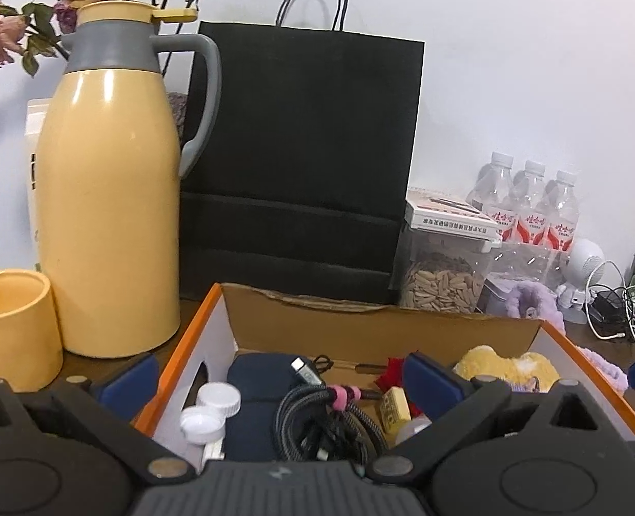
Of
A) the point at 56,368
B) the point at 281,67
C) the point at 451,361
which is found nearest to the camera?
the point at 56,368

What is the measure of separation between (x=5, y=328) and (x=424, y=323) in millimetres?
344

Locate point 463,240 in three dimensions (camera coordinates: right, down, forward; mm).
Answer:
(161, -20, 399)

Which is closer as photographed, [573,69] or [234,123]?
[234,123]

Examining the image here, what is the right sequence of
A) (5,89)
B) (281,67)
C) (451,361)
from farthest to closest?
(5,89) → (281,67) → (451,361)

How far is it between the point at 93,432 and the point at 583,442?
10.0cm

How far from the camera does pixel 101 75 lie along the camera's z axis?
0.241m

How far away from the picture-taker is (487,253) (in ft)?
1.353

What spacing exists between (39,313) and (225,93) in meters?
0.292

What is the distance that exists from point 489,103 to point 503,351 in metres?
0.353

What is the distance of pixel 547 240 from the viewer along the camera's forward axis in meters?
0.503

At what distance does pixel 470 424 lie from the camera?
0.243ft

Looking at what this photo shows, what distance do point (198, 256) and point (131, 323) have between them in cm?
14.2

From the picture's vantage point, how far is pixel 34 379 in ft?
0.756

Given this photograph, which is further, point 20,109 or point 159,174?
point 20,109

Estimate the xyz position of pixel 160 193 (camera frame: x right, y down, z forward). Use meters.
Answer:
(-0.129, -0.054, 0.295)

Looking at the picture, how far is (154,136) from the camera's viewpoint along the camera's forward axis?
27.7 cm

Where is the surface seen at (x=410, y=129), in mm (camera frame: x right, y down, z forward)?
(100, -135, 383)

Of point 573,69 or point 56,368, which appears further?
point 573,69

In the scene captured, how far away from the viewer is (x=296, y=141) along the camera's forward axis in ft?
1.305

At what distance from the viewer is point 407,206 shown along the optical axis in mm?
402

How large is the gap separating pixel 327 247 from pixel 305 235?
0.093 feet

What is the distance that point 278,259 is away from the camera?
0.431 metres
